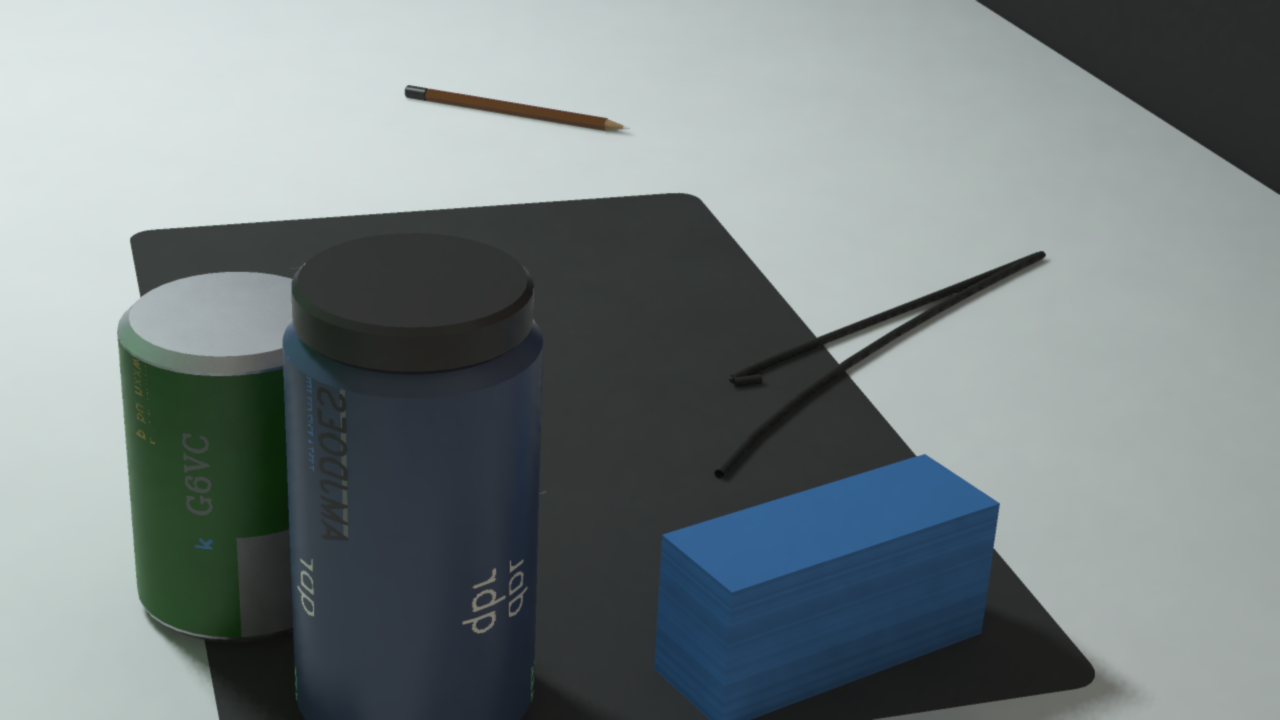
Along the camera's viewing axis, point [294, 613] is 25.2 inches out.
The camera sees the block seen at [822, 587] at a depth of 26.1 inches.
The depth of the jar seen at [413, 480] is 23.2 inches.
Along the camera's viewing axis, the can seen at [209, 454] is 25.9 inches out.
